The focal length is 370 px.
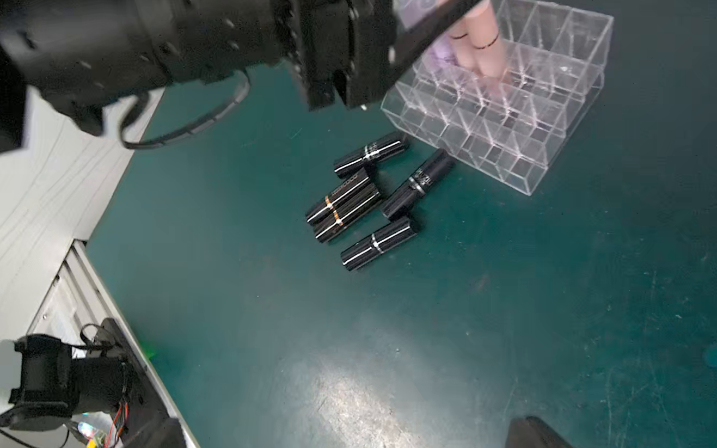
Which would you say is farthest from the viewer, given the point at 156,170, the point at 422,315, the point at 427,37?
the point at 156,170

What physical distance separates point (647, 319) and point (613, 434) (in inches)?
2.86

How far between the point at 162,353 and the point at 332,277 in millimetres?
270

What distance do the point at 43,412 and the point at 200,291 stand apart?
0.19 meters

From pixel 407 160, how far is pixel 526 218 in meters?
0.12

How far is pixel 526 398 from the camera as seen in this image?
0.27 m

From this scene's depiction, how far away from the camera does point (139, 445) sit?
0.08 meters

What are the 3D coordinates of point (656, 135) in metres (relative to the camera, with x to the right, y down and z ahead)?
(0.212, -0.059, 0.276)

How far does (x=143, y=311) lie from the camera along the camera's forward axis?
1.654 feet

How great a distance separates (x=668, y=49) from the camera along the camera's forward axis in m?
0.29

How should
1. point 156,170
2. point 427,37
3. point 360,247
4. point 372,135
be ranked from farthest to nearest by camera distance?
point 156,170 → point 372,135 → point 360,247 → point 427,37

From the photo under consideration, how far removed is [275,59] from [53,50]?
0.292 ft

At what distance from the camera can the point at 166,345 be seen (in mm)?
463

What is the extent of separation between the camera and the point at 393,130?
384mm

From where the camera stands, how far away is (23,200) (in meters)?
0.57

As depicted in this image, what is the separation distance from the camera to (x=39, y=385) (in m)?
0.36

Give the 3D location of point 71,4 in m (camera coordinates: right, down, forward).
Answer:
(-0.108, -0.077, 0.133)

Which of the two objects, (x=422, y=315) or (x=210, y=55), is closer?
(x=210, y=55)

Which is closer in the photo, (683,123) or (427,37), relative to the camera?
(427,37)

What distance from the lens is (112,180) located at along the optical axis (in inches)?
25.31

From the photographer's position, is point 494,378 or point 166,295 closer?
point 494,378

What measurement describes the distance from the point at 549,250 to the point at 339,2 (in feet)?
0.74

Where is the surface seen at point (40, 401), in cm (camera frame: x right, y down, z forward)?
(-33.1, 17.1, 35.8)
